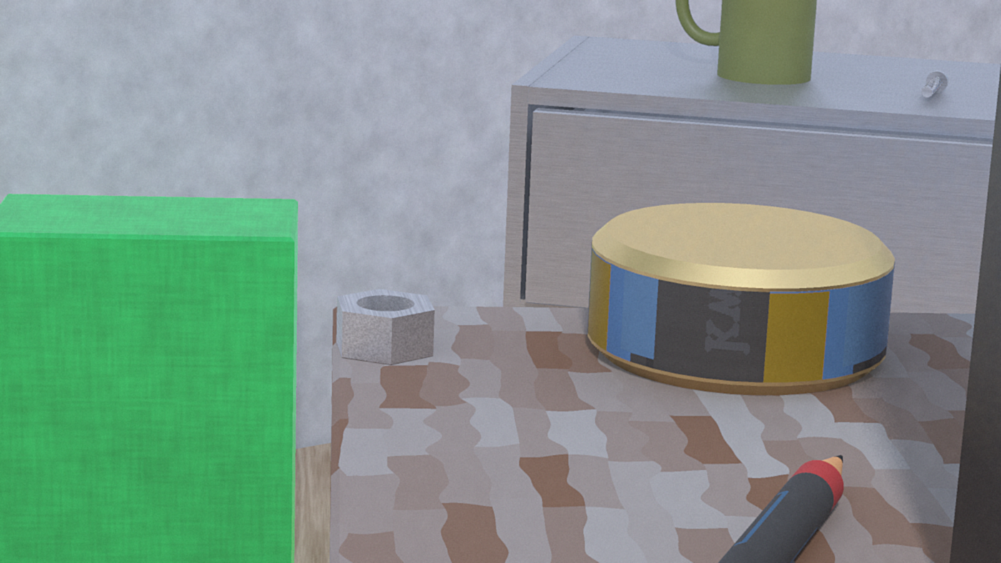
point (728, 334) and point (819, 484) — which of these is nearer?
point (819, 484)

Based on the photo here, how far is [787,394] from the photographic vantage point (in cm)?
54.5

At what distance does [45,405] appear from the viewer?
6.921 feet

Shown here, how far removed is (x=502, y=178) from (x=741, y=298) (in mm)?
2451

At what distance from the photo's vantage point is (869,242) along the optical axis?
0.568 m

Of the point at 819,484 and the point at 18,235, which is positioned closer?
the point at 819,484

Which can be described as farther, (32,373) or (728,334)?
(32,373)

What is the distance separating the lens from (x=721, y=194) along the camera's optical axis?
1366 mm

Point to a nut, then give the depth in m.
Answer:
[385, 326], 0.555 m

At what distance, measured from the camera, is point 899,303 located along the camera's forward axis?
1360 millimetres

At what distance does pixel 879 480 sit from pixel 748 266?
7.8 cm

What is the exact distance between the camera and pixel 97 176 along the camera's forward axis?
2.628 meters

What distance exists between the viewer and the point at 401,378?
21.55 inches

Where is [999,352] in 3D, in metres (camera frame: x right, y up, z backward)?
(0.094, -0.013, -0.382)

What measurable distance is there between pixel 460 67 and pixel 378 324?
2357mm

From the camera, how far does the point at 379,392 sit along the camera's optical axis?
535 millimetres

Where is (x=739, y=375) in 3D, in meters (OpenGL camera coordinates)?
(0.063, -0.025, -0.539)

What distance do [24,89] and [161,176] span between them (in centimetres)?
22.4
